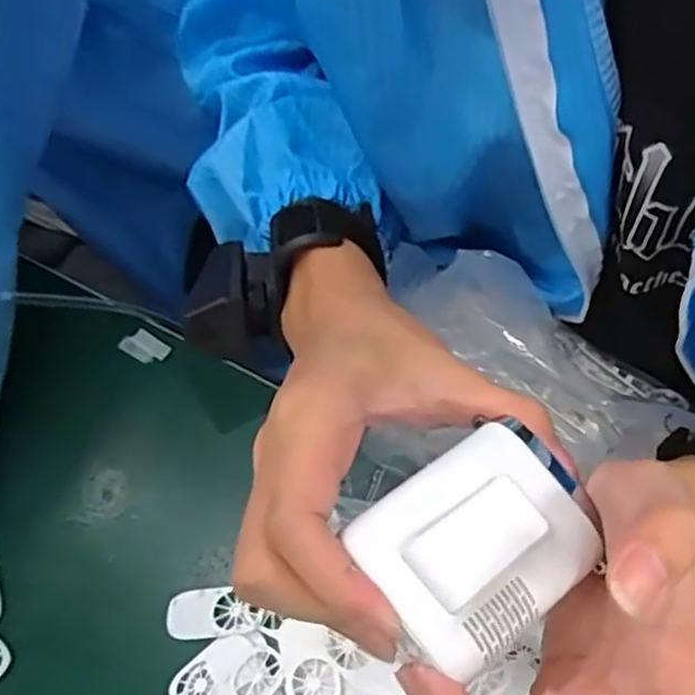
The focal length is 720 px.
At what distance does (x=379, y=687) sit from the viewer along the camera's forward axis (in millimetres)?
367

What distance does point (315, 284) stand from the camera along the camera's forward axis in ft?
1.078

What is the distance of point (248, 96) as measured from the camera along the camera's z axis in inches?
16.47

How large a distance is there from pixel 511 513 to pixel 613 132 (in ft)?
0.516

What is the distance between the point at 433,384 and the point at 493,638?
0.101m

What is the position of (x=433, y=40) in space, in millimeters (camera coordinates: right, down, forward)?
(38, -115, 308)

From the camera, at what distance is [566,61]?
0.873 ft

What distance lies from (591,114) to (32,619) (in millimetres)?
415

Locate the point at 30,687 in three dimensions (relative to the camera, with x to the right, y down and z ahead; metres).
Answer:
(-0.182, 0.202, 0.432)

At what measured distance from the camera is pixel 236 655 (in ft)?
1.331

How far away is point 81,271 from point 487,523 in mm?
612

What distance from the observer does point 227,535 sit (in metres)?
0.453

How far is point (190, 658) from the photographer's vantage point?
414mm

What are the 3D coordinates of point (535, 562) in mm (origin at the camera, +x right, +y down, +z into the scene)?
(63, 72, 224)

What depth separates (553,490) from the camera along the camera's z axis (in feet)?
0.783

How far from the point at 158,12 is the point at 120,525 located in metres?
0.378

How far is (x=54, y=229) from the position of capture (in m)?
0.710
